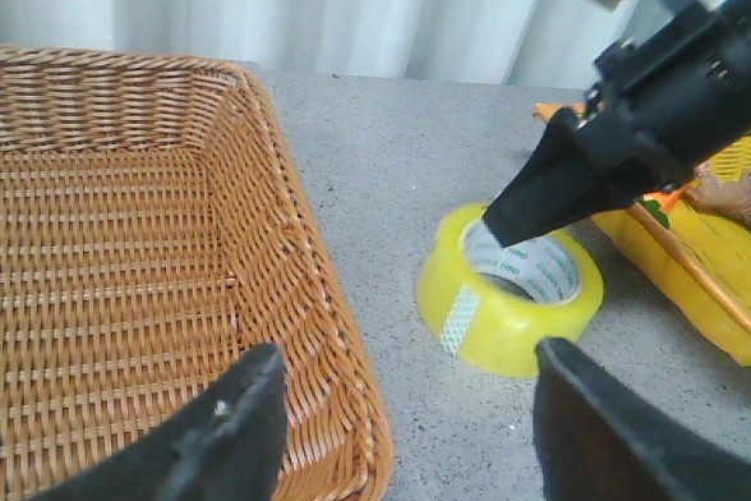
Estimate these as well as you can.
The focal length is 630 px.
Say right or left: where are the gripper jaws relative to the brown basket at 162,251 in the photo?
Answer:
right
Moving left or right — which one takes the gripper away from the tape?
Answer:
left
